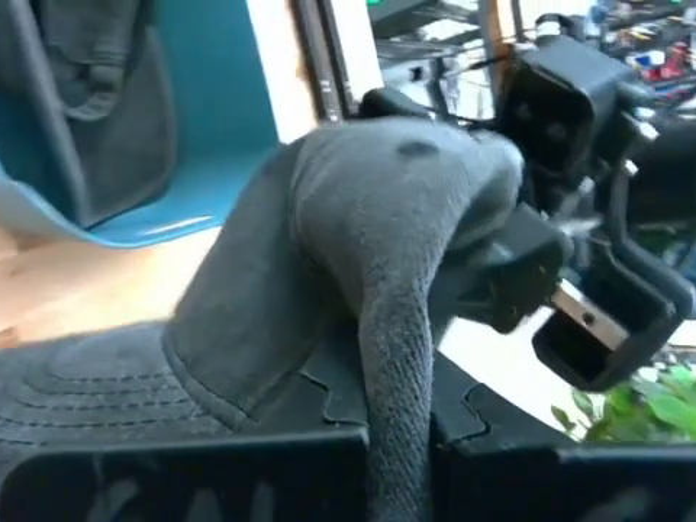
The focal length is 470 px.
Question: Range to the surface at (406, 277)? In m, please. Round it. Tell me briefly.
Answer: Approximately 0.08 meters.

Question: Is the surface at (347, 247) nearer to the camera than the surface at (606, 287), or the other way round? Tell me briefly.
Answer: The closer one is the surface at (347, 247).

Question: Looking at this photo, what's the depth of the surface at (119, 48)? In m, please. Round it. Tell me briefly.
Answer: It's about 0.35 meters away.

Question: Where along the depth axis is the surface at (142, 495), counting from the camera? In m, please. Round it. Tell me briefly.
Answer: Roughly 0.03 meters from the viewpoint.

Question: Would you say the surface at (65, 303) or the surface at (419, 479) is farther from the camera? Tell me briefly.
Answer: the surface at (65, 303)

